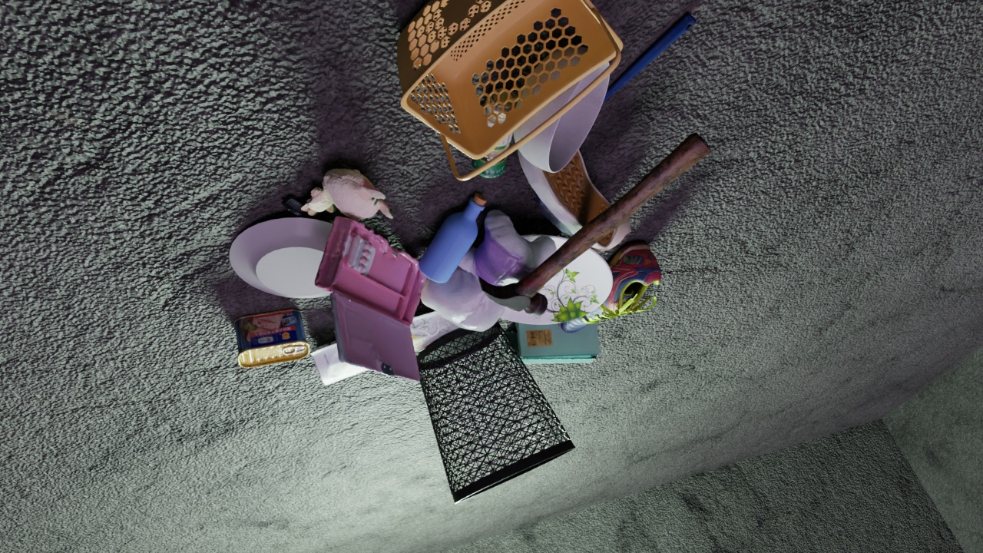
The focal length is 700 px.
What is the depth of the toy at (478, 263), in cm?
101.4
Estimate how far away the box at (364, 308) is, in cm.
89.7
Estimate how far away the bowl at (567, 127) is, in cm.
75.9
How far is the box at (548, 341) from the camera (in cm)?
130.6
